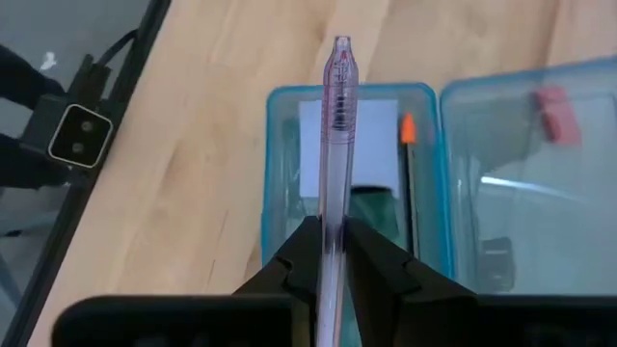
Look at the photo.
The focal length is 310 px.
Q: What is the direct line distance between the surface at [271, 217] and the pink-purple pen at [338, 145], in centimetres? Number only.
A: 15.9
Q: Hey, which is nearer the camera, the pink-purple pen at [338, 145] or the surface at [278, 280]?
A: surface at [278, 280]
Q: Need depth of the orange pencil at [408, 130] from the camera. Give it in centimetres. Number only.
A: 24.9
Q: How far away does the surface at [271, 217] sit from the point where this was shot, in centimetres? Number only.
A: 25.0
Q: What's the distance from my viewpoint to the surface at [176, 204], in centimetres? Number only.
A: 25.9
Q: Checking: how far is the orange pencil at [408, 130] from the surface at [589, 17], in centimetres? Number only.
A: 18.3
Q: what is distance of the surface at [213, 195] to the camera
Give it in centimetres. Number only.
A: 25.8
